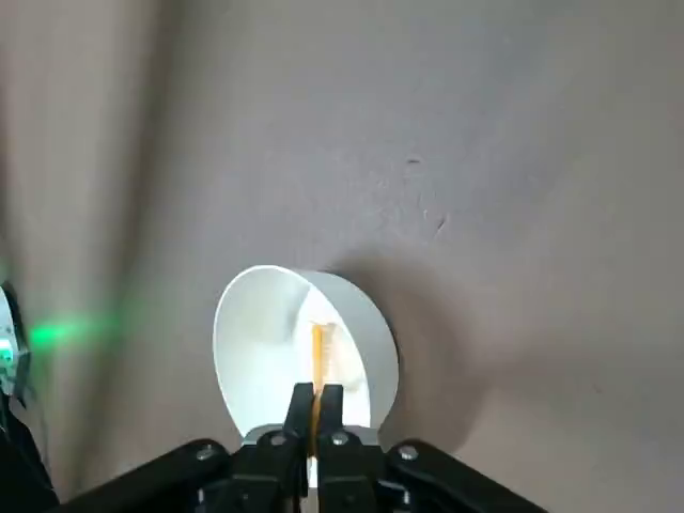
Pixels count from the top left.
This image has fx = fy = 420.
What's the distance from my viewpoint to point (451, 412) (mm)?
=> 209 millimeters, roughly.
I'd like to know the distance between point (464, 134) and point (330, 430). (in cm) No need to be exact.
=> 14 centimeters or so.
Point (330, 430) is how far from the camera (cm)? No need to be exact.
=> It's roughly 12 centimeters from the lens.
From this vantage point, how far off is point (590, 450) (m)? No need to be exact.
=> I'd say 0.17 meters.
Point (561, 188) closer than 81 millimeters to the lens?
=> No.
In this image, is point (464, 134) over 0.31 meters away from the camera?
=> No.
